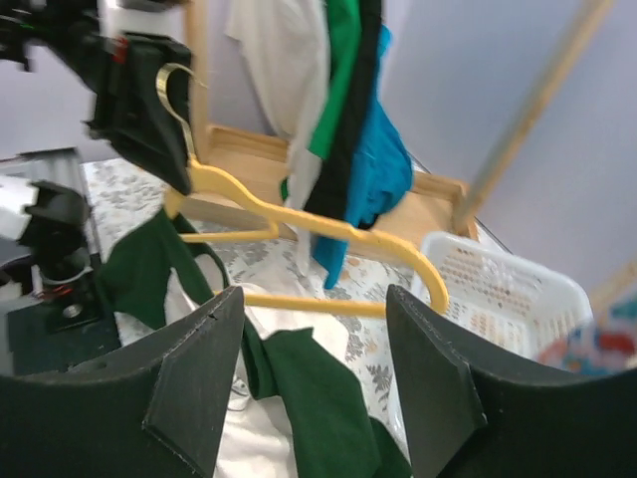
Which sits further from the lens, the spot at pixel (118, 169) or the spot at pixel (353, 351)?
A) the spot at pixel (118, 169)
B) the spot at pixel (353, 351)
A
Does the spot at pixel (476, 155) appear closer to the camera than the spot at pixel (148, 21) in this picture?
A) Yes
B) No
B
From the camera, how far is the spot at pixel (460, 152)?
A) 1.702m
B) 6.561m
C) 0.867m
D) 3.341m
C
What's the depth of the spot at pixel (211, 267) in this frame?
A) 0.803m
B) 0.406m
B
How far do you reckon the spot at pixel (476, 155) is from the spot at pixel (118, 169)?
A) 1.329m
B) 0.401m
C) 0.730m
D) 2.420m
C
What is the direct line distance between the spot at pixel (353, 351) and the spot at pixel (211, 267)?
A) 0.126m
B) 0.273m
B
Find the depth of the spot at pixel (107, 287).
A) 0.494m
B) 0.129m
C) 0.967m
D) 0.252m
A
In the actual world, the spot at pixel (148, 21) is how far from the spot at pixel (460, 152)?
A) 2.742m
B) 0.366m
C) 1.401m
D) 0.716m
D
